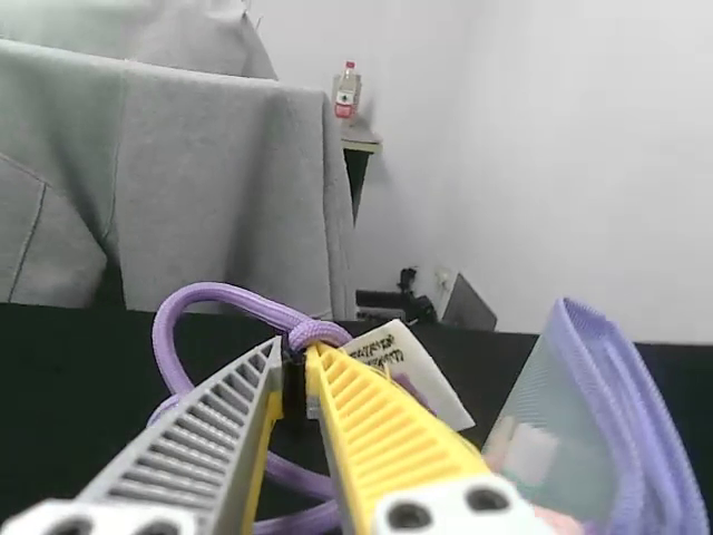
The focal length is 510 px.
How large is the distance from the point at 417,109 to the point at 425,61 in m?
0.168

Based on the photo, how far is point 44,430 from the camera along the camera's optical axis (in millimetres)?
410

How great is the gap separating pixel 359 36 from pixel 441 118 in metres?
0.428

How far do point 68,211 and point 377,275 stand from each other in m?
1.633

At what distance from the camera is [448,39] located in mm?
1812

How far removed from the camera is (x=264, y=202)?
645mm

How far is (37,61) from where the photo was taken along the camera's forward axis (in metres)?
0.543

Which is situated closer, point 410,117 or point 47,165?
point 47,165

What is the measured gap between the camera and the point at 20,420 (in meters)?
0.415

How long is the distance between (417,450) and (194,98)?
570 millimetres

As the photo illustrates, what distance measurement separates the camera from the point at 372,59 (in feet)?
6.135

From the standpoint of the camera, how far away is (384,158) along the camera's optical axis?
1980mm

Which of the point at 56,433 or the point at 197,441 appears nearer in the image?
the point at 197,441

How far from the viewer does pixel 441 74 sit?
185.9 centimetres

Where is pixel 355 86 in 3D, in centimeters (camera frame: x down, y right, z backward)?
(-65.9, 5.4, -188.5)

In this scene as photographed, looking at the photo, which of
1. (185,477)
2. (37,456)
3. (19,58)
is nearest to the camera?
(185,477)

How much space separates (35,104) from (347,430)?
61.3 cm

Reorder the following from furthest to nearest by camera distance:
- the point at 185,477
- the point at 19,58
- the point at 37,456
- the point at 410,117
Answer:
the point at 410,117, the point at 19,58, the point at 37,456, the point at 185,477

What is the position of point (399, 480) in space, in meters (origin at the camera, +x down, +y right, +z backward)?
(0.036, 0.010, -0.084)

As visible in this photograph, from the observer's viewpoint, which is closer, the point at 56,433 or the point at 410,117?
the point at 56,433

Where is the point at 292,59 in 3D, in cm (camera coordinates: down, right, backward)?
(-75.6, -18.3, -188.0)

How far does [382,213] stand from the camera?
81.27 inches

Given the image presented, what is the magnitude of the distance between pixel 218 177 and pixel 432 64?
1463 mm
